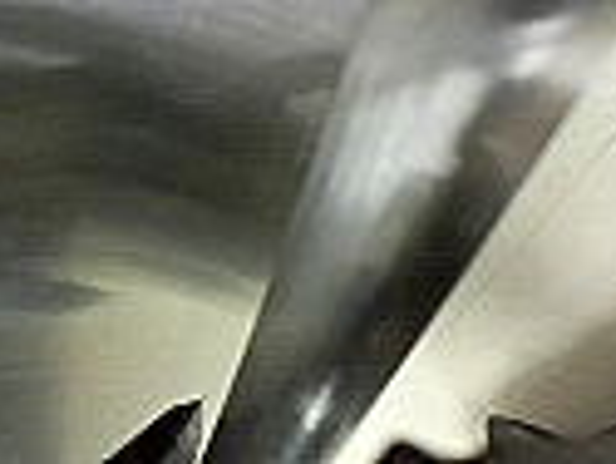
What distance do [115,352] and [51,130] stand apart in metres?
0.129

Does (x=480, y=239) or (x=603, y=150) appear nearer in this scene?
(x=480, y=239)

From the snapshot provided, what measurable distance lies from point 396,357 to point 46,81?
0.411 ft

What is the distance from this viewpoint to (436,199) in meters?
0.109

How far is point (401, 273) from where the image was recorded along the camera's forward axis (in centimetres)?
11.9

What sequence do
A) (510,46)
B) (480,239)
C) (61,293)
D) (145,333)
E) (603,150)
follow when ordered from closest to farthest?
1. (510,46)
2. (480,239)
3. (61,293)
4. (145,333)
5. (603,150)

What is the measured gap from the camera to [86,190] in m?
0.147

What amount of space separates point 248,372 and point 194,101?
0.284 feet

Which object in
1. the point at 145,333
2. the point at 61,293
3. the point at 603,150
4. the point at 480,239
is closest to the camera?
the point at 480,239

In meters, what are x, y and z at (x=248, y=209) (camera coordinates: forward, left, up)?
(0.169, 0.023, 0.009)

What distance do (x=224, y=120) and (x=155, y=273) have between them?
3.09 inches

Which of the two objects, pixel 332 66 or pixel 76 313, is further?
pixel 76 313

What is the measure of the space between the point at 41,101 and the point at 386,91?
0.093 m

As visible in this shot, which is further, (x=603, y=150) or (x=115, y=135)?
(x=603, y=150)

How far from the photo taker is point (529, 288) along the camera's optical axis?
0.751 meters

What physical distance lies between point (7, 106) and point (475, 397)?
864mm

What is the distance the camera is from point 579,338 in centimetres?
74.2

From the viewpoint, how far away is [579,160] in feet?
2.318

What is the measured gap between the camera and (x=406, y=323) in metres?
0.127

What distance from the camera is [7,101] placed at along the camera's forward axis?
114 mm

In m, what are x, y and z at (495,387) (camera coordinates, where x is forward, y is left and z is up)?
(0.801, -0.324, -0.271)

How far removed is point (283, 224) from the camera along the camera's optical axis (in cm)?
17.5

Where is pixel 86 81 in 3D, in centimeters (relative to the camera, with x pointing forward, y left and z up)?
(11.7, 6.0, 4.1)
